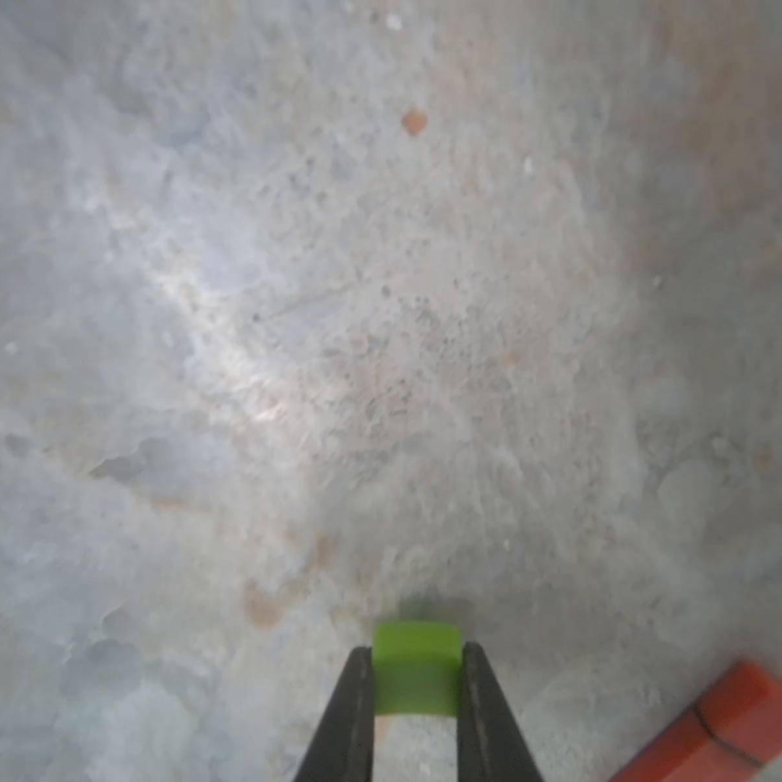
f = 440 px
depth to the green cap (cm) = 9
